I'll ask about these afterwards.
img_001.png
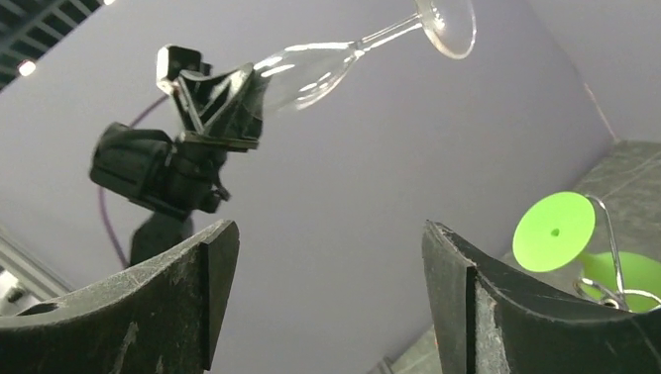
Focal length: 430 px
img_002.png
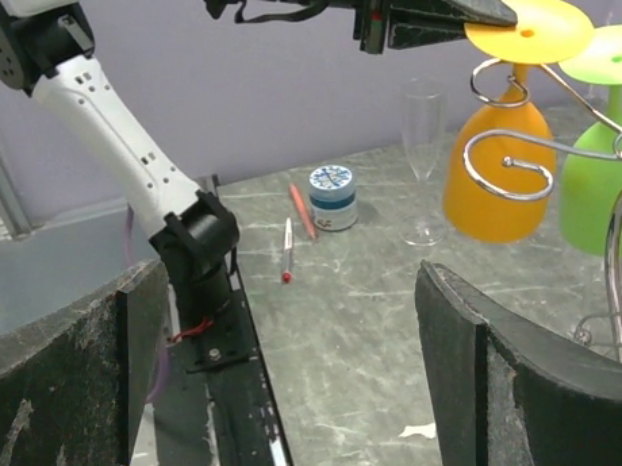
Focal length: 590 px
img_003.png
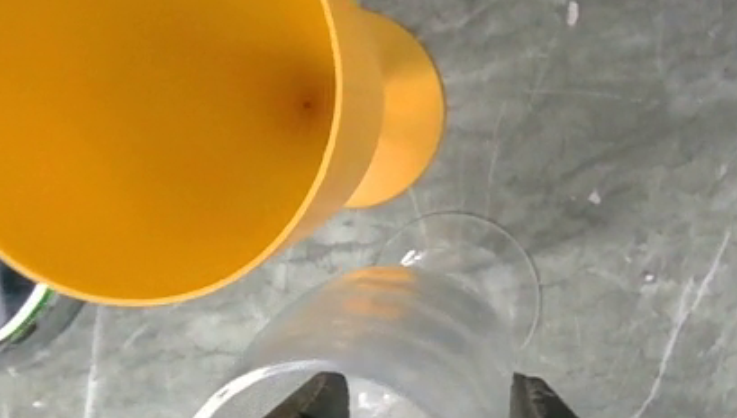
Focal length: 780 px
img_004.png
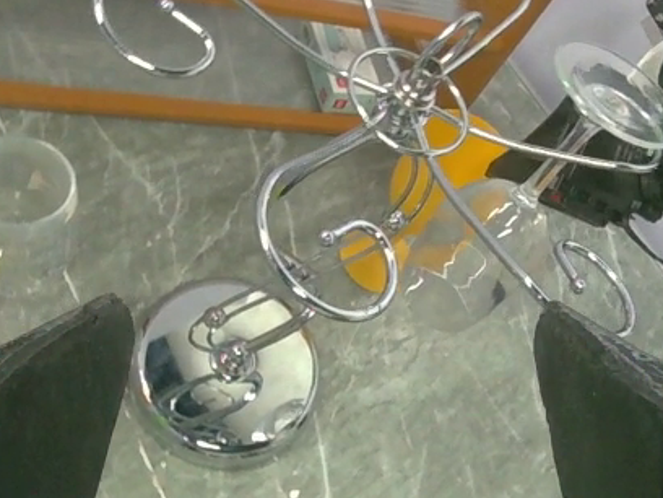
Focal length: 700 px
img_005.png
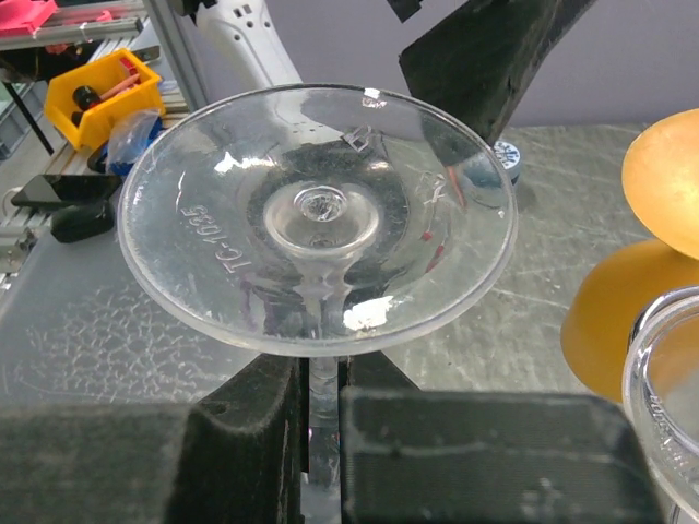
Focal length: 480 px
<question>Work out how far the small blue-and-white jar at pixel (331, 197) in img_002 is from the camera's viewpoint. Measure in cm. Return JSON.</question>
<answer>{"result_cm": 78.6}</answer>
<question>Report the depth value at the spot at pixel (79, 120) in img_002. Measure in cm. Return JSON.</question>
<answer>{"result_cm": 58.9}</answer>
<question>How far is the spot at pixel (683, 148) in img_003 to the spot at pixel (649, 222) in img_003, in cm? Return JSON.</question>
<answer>{"result_cm": 3.0}</answer>
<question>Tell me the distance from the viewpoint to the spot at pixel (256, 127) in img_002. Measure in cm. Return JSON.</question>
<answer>{"result_cm": 91.5}</answer>
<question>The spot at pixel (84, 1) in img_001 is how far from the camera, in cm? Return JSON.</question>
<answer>{"result_cm": 301.0}</answer>
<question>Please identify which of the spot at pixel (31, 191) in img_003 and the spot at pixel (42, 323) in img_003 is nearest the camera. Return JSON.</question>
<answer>{"result": "spot at pixel (31, 191) in img_003"}</answer>
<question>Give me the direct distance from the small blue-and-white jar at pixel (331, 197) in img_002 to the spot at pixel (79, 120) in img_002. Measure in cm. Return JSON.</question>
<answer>{"result_cm": 33.6}</answer>
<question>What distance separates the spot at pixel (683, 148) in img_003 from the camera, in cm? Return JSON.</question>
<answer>{"result_cm": 28.1}</answer>
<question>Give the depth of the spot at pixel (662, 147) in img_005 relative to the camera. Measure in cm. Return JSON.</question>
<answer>{"result_cm": 18.2}</answer>
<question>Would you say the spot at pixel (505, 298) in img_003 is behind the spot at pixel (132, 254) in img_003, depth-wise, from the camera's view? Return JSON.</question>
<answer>{"result": true}</answer>
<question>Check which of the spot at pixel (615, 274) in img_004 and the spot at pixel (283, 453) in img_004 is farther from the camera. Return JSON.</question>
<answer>{"result": "spot at pixel (615, 274) in img_004"}</answer>
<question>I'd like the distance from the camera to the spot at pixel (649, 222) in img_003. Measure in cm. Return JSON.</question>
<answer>{"result_cm": 28.6}</answer>
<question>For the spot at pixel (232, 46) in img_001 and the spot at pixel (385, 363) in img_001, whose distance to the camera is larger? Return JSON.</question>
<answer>{"result": "spot at pixel (385, 363) in img_001"}</answer>
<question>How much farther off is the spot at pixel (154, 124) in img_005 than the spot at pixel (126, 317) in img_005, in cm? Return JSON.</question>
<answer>{"result_cm": 22.4}</answer>
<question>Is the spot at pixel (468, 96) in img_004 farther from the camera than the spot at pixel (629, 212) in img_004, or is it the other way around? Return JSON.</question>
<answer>{"result": "spot at pixel (468, 96) in img_004"}</answer>
